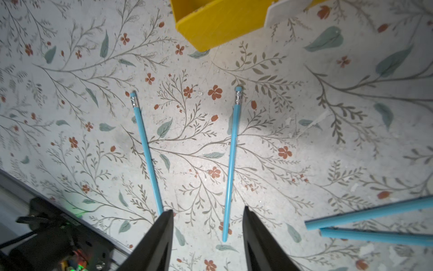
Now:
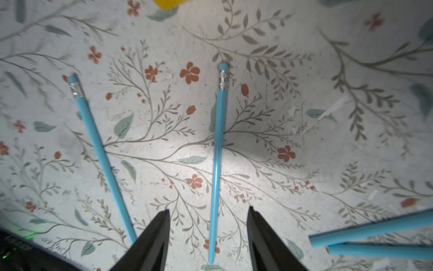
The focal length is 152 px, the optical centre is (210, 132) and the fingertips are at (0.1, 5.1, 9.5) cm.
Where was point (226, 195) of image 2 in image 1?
[238, 184]
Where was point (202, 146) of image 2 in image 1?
[221, 145]
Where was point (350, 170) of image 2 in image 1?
[334, 167]
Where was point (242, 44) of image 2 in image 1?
[252, 74]
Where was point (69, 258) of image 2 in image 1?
[109, 234]
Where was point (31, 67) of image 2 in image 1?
[104, 86]
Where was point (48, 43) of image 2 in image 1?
[119, 70]
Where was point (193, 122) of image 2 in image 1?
[215, 127]
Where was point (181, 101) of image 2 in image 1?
[207, 112]
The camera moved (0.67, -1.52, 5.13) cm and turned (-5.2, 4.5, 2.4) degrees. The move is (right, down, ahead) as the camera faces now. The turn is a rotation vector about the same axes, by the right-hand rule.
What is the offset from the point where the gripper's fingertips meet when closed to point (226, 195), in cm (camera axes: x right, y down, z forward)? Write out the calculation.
Match in image 1: (238, 184)
Lens distortion: small
Corrected for the turn = (238, 184) rotated by (5.2, -4.5, -2.4) degrees = (227, 168)
Parallax in y = 168 - 195 = -27 px
Pixels from centre = 168 - 132 = 36 px
Depth = (focal length * move down - pixels from centre * move ahead) / parallax = (152 * (-1.52) - 36 * 5.13) / (-27) = (-231.04 - 184.68) / (-27) = -415.72 / (-27) = 15.4 cm
Right of the camera: about 1.7 cm
Down from the camera: about 5.9 cm
From the fingertips = (right, down, depth) - fingertips = (1.7, 5.9, 15.4) - (0.1, 5.1, 9.5) = (1.6, 0.8, 5.9) cm
Between the fingers? no
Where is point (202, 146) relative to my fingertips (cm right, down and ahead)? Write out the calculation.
Match in image 1: (221, 145)
Lens distortion: small
Corrected for the turn = (221, 145) rotated by (5.2, -4.5, -2.4) degrees = (209, 131)
Parallax in y = 131 - 146 = -15 px
Pixels from centre = 131 - 132 = -1 px
Depth = (focal length * move down - pixels from centre * move ahead) / parallax = (152 * (-1.52) - (-1) * 5.13) / (-15) = (-231.04 - (-5.13)) / (-15) = -225.91 / (-15) = 15.1 cm
Right of the camera = (x - centre x) * depth / focal length = (202 - 210) * 15.1 / 152 = -0.8 cm
Down from the camera = (y - centre y) * depth / focal length = (146 - 132) * 15.1 / 152 = 1.4 cm
From the fingertips = (right, down, depth) - fingertips = (-0.8, 1.4, 15.1) - (0.1, 5.1, 9.5) = (-0.9, -3.7, 5.6) cm
Between the fingers? no
